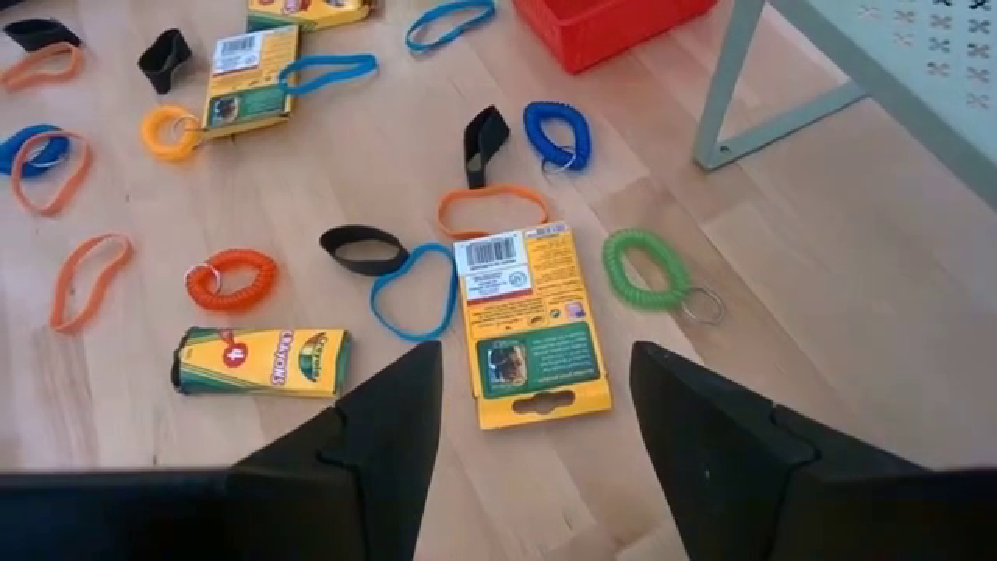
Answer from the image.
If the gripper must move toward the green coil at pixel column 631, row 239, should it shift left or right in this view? Right.
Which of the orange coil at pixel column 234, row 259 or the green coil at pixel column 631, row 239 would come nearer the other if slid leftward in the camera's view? The green coil.
